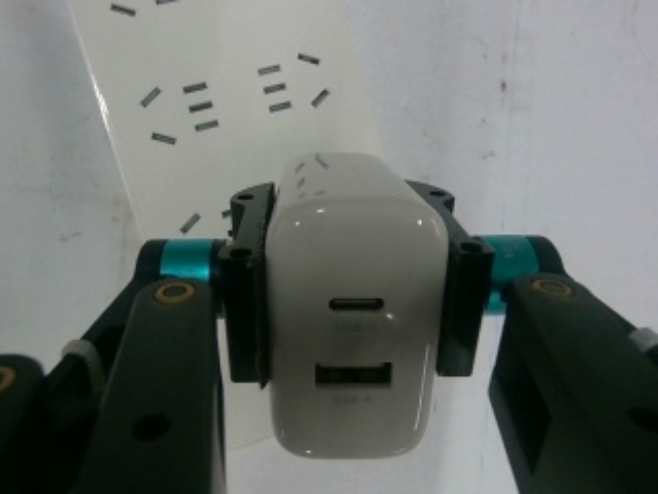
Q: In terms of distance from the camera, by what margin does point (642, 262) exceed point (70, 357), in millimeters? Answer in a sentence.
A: My estimate is 158mm.
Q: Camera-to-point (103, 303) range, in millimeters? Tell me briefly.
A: Roughly 162mm from the viewpoint.
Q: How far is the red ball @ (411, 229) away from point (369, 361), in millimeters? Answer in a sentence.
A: There isn't a red ball in this view.
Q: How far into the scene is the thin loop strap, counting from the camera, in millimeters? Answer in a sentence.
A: I don't see any thin loop strap in this image.
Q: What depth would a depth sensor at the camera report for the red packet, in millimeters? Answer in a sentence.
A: I can't find the red packet in this picture.
